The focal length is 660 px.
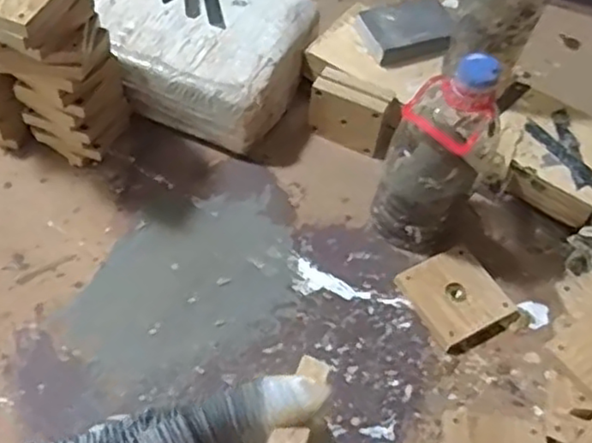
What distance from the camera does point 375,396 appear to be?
62.4 centimetres

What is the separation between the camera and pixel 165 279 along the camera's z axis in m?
0.658

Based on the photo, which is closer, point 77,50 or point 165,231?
point 77,50

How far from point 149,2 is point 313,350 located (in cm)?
43.1

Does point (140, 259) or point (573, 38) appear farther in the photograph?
point (573, 38)

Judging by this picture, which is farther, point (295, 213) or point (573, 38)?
point (573, 38)

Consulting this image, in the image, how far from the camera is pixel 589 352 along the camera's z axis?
0.612 meters

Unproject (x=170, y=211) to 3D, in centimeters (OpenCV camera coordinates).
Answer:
(-13.8, -1.1, 70.7)

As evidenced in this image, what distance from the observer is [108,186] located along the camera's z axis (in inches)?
28.32

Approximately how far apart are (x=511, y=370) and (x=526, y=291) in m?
0.089

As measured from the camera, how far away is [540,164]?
69.5 centimetres

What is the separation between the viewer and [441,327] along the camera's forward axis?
0.652m

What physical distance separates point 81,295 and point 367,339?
0.279 metres

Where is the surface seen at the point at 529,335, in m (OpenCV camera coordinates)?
(0.219, 0.106, 0.674)

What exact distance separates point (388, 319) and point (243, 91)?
271 mm

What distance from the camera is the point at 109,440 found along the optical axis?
0.965 feet

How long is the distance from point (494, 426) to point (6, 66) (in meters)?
0.538

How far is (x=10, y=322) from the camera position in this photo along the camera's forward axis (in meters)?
0.608

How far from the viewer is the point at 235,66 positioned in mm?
698

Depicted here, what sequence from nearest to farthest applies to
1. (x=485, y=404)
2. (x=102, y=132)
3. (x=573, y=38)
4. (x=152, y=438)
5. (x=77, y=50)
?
(x=152, y=438), (x=77, y=50), (x=485, y=404), (x=102, y=132), (x=573, y=38)

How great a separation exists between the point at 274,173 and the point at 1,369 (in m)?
0.350

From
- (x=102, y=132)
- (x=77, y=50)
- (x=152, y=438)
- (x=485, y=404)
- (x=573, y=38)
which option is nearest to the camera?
(x=152, y=438)

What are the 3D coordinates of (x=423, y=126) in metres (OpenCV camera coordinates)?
(0.107, -0.081, 0.570)
